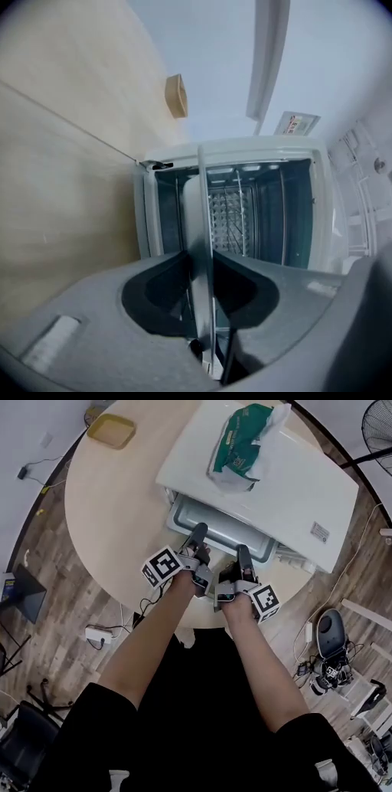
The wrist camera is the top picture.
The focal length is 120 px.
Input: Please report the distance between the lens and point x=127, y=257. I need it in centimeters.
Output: Roughly 11.8cm.
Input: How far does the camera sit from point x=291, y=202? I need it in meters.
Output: Its depth is about 0.153m.
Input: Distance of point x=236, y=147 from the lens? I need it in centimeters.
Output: I'd say 12.1cm.
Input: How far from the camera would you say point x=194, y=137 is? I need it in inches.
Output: Point x=194, y=137 sits about 57.4in away.
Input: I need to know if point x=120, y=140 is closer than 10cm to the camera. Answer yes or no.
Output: No.
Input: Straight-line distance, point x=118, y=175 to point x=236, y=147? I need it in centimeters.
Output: approx 14.1cm
